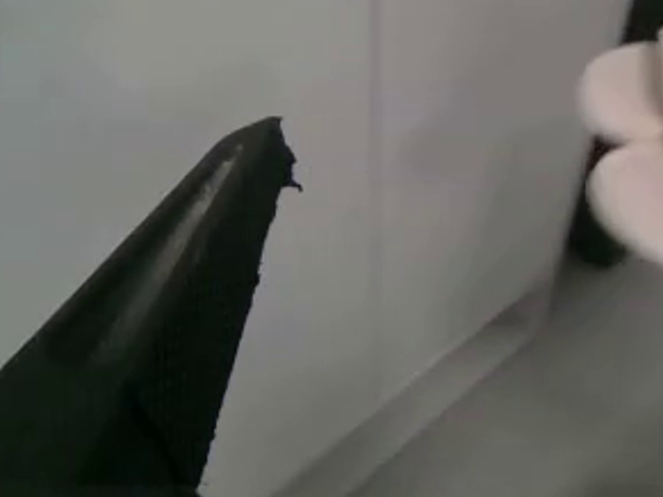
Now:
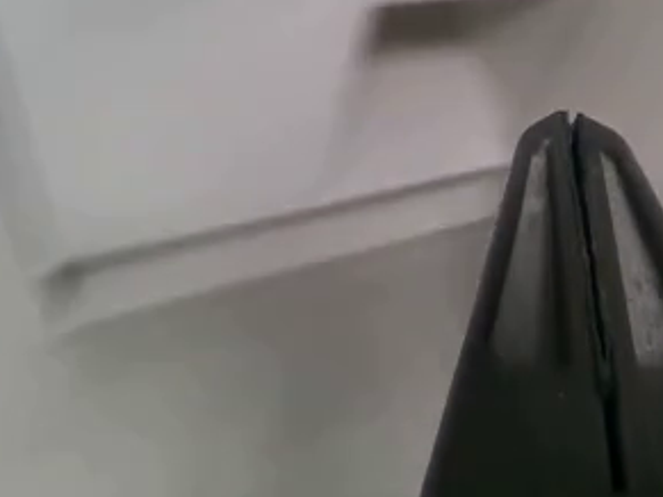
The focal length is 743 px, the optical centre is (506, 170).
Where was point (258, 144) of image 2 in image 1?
[326, 320]
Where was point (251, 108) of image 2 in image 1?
[313, 289]
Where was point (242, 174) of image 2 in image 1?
[316, 355]
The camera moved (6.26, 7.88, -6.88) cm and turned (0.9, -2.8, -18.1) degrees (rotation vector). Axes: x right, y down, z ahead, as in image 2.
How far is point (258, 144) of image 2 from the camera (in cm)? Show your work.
Same point in image 1: (326, 320)
Lens distortion: small
Corrected for the turn = (326, 320) rotated by (-0.9, 2.8, 18.1) degrees = (324, 273)
Parallax in y = 273 − 144 = 129 px
Pixels from centre = 273 − 170 = 103 px
Depth = (focal length × move down − pixels from centre × move ahead) ÷ parallax = (743 × 7.88 − 103 × (-6.88)) ÷ 129 = (5854.84 − (-708.64)) ÷ 129 = 6563.48 ÷ 129 = 50.9 cm
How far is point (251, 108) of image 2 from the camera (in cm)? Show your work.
Same point in image 1: (313, 289)
Lens distortion: small
Corrected for the turn = (313, 289) rotated by (-0.9, 2.8, 18.1) degrees = (322, 240)
Parallax in y = 240 − 108 = 132 px
Pixels from centre = 240 − 170 = 70 px
Depth = (focal length × move down − pixels from centre × move ahead) ÷ parallax = (743 × 7.88 − 70 × (-6.88)) ÷ 132 = (5854.84 − (-481.6)) ÷ 132 = 6336.44 ÷ 132 = 48.0 cm
